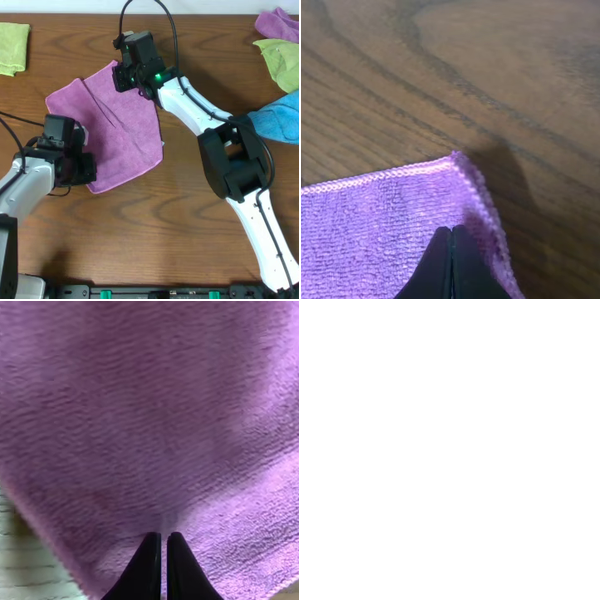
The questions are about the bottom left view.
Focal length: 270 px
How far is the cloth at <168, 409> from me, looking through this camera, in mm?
Around 92 millimetres.
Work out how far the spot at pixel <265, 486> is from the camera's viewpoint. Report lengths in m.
Maybe 0.109 metres.
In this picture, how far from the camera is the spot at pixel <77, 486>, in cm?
Looks like 9.0 centimetres.
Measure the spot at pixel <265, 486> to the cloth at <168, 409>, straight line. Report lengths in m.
About 0.053 metres apart.
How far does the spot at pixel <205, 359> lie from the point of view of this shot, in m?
0.091 metres.
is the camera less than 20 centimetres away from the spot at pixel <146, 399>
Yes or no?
Yes.
